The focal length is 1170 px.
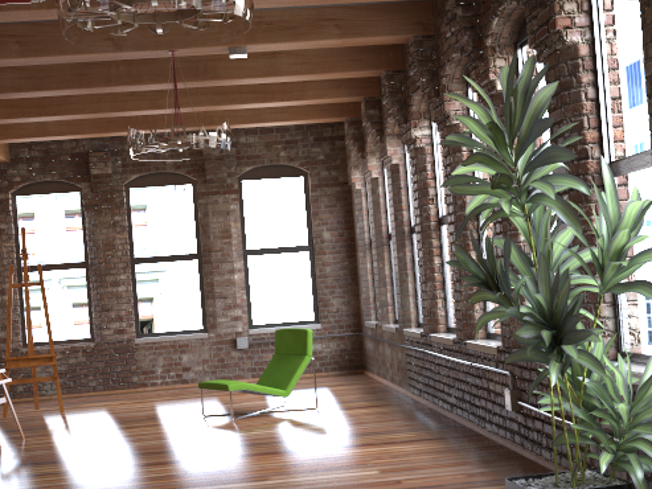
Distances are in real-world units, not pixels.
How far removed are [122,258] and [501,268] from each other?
10763 millimetres

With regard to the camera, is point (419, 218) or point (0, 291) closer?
point (419, 218)

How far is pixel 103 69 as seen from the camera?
10518 mm

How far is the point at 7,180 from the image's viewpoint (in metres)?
15.1

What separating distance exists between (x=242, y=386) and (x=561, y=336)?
6.57m

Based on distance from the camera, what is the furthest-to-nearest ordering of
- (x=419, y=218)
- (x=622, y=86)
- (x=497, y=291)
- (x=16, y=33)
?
(x=419, y=218)
(x=16, y=33)
(x=622, y=86)
(x=497, y=291)

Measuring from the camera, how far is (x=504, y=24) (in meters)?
7.58

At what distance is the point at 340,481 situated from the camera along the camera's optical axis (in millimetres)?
7146

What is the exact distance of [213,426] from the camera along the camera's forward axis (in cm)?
1061

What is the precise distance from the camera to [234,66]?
34.9 ft

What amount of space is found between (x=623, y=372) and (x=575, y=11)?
2249mm

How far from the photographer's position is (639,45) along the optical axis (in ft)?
18.9

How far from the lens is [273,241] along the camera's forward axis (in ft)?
51.3

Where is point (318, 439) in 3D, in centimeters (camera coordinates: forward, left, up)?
(917, 6, -153)

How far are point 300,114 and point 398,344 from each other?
3076 mm

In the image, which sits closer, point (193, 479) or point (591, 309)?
point (591, 309)

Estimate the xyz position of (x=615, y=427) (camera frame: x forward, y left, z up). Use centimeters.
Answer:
(484, -120, -76)

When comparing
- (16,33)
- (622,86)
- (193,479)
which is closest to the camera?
(622,86)

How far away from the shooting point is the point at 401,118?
427 inches

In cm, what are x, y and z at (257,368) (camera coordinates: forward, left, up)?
(1537, 91, -163)

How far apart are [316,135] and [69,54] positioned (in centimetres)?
676

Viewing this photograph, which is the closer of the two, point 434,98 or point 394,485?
point 394,485

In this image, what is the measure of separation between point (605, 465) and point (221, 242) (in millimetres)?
11030
